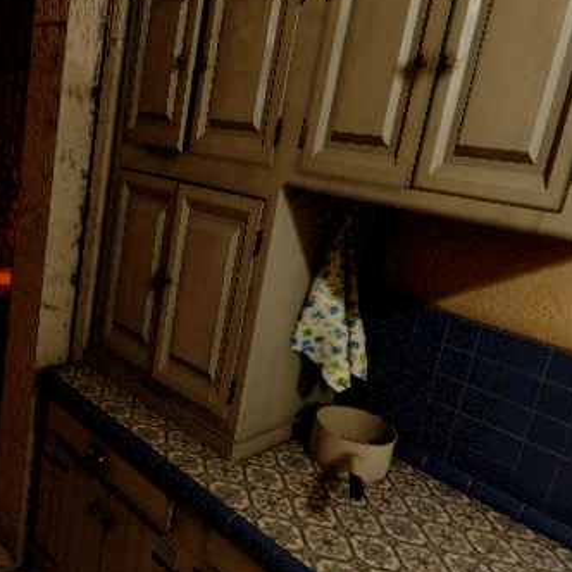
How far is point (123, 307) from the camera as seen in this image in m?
1.70

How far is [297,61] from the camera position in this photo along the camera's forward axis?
50.0 inches

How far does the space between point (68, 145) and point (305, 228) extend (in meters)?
0.80

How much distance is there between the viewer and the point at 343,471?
1526 millimetres

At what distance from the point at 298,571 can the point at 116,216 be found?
112 centimetres

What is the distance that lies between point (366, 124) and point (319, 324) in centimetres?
59

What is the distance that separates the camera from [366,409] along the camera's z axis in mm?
1780

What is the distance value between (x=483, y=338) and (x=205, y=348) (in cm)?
73

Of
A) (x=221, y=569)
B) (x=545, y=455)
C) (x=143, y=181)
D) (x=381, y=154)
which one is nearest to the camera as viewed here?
(x=381, y=154)

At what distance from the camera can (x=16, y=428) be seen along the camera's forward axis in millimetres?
1854

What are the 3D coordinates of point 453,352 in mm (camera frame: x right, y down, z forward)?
(439, 176, 1611)

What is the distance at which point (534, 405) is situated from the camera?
1.51 metres

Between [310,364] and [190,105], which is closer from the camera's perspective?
[310,364]

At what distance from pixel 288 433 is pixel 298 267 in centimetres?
51

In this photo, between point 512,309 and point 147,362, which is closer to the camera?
point 512,309

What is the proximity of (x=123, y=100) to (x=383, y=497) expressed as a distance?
4.44 ft

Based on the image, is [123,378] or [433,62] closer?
[433,62]

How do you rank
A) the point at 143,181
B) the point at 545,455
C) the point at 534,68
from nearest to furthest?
1. the point at 534,68
2. the point at 545,455
3. the point at 143,181

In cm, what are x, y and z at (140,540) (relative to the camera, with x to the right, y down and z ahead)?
(-41, 69, 149)

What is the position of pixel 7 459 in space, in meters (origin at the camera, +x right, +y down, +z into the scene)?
(-1.03, 0.64, 1.91)

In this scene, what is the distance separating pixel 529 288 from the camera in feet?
4.98

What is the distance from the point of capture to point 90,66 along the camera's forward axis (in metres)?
1.61

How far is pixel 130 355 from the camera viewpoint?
5.58 feet
